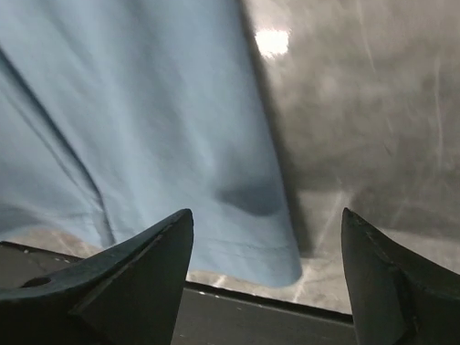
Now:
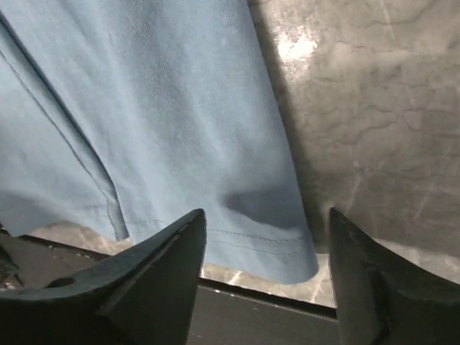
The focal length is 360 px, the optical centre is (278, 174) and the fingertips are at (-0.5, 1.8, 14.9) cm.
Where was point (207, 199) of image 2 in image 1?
[197, 210]
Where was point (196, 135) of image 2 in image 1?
[190, 153]
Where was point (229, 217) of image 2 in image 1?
[219, 227]
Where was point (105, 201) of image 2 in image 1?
[91, 209]
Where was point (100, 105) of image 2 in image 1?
[91, 121]
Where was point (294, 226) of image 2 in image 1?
[281, 236]
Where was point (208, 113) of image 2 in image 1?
[202, 133]
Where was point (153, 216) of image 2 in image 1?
[142, 225]
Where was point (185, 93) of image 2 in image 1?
[181, 115]
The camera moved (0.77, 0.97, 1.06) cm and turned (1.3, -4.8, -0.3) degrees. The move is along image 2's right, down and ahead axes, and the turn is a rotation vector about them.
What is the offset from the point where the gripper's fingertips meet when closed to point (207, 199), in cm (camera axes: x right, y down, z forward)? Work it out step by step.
Match in image 1: (197, 210)
Lens distortion: small
Corrected for the turn = (197, 210) rotated by (-1.3, 4.8, 0.3) degrees = (228, 217)
Disparity in x = 228 - 207 = 21 px
Pixels from centre = 228 - 278 = -50 px
Depth = (focal length × move right - pixels from centre × move ahead) / disparity = (360 × 0.77 - (-50) × 1.06) / 21 = (277.2 - (-53)) / 21 = 330.2 / 21 = 15.7 cm
Right of the camera = (x - centre x) × depth / focal length = (207 - 278) × 15.7 / 360 = -3.1 cm
Down from the camera = (y - centre y) × depth / focal length = (199 - 174) × 15.7 / 360 = 1.1 cm
Offset = (right, down, depth) - fingertips = (-3.1, 1.1, 15.7) - (-0.5, 1.8, 14.9) = (-2.6, -0.7, 0.8) cm
Between the fingers? maybe
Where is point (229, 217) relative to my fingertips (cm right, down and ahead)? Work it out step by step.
Match in image 1: (219, 227)
Lens distortion: small
Corrected for the turn = (219, 227) rotated by (-1.3, 4.8, 0.3) degrees = (249, 235)
Disparity in x = 249 - 229 = 20 px
Pixels from centre = 249 - 278 = -29 px
Depth = (focal length × move right - pixels from centre × move ahead) / disparity = (360 × 0.77 - (-29) × 1.06) / 20 = (277.2 - (-30.74)) / 20 = 307.94 / 20 = 15.4 cm
Right of the camera = (x - centre x) × depth / focal length = (229 - 278) × 15.4 / 360 = -2.1 cm
Down from the camera = (y - centre y) × depth / focal length = (217 - 174) × 15.4 / 360 = 1.8 cm
Offset = (right, down, depth) - fingertips = (-2.1, 1.8, 15.4) - (-0.5, 1.8, 14.9) = (-1.6, 0.0, 0.5) cm
Between the fingers? yes
